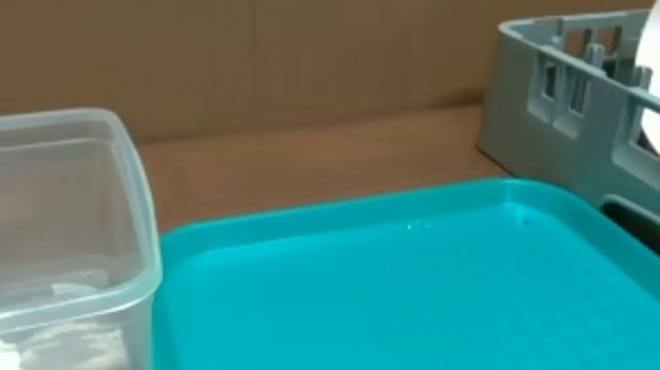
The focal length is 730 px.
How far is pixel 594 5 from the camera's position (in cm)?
70.3

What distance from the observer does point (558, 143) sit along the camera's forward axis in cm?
52.0

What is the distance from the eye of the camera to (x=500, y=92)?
581 mm

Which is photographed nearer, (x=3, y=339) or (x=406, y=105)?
(x=3, y=339)

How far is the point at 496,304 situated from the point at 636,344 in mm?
78

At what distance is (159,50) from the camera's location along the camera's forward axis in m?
0.583

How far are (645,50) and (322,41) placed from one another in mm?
258

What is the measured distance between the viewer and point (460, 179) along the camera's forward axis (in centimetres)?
56.3

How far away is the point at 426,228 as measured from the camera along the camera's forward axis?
19.23 inches

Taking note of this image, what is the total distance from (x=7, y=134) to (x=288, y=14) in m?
0.287

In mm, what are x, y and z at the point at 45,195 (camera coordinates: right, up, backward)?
(-155, -6, -396)

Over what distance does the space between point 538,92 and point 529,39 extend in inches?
1.64

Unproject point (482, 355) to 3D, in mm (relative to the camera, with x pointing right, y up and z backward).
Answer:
(80, -90, -376)

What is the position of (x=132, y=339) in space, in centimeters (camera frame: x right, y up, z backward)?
(-6.9, -5.5, -25.4)

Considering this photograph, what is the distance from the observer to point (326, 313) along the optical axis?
40.5cm

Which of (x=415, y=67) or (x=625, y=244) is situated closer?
(x=625, y=244)

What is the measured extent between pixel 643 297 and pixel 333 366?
0.192m

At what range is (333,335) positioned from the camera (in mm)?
389

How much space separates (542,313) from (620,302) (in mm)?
51

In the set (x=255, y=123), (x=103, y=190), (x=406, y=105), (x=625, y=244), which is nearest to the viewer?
(x=103, y=190)

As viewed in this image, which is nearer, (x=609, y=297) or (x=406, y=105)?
(x=609, y=297)

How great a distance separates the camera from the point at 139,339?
0.255 metres

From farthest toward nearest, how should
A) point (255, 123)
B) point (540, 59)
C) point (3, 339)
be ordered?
1. point (255, 123)
2. point (540, 59)
3. point (3, 339)
